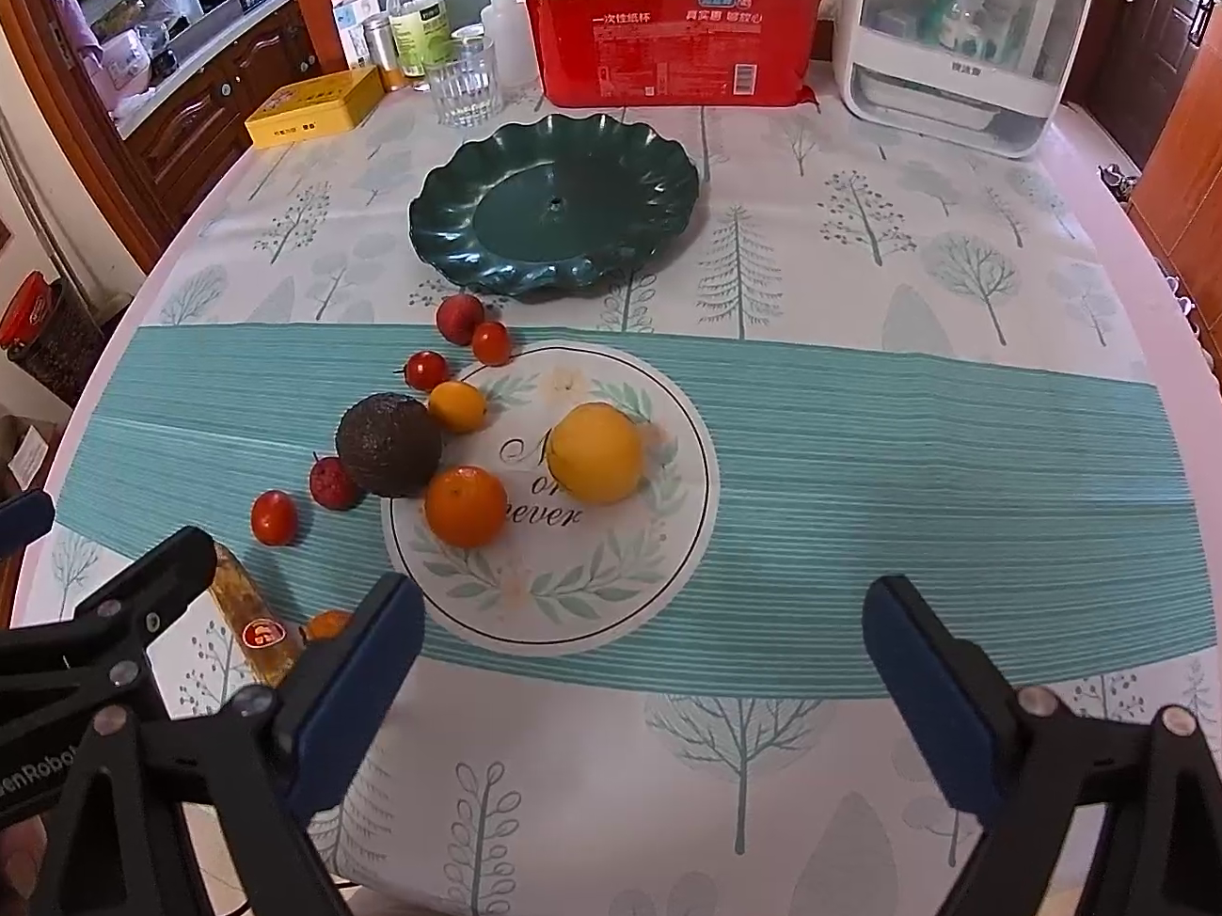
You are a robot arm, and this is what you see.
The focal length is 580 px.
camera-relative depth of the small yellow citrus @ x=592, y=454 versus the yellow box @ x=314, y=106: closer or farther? closer
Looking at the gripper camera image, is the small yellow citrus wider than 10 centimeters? no
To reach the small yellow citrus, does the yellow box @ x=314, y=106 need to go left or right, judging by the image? right
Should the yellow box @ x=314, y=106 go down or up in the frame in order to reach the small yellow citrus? down
